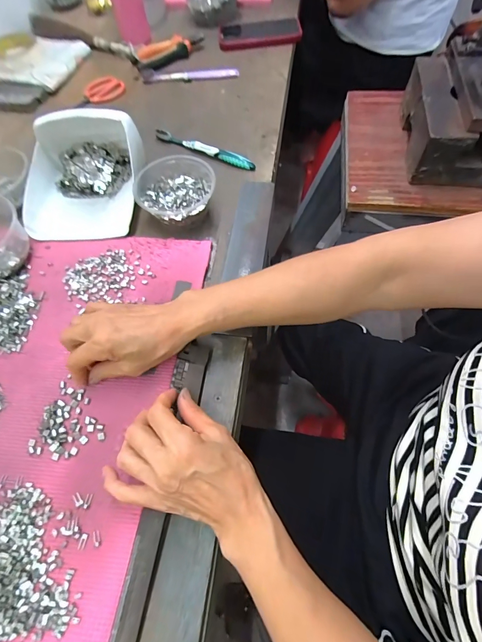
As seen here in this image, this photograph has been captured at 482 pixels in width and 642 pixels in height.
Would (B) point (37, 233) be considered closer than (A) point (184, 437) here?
No

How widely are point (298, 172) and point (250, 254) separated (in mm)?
1177

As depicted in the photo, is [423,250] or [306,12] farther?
[306,12]

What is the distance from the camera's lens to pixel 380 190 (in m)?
0.52

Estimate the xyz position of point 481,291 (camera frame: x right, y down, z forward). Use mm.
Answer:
(199, -25, 273)

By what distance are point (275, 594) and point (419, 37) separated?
121.8cm

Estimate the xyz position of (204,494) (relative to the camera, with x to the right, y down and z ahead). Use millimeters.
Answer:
(-29, 137, 260)

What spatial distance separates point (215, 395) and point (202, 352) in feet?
0.16

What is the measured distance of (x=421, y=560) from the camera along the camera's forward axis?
293mm

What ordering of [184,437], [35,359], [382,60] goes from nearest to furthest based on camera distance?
[184,437], [35,359], [382,60]

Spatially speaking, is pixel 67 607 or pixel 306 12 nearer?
pixel 67 607

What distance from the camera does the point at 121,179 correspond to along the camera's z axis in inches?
19.43

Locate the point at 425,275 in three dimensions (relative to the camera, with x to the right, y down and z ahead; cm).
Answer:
(16.3, -4.1, 29.2)

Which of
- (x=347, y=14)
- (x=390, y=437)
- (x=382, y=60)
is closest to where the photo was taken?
(x=390, y=437)

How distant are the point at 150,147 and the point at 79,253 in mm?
246

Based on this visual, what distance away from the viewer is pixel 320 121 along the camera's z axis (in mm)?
1054

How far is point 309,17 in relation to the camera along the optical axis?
1010 mm

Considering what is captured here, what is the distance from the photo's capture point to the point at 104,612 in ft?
0.88

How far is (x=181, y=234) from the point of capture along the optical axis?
469mm

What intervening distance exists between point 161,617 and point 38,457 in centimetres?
18.1

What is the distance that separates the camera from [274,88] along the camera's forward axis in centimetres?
59.5

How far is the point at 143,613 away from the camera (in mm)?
268

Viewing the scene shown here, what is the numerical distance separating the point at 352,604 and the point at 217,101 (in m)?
0.76
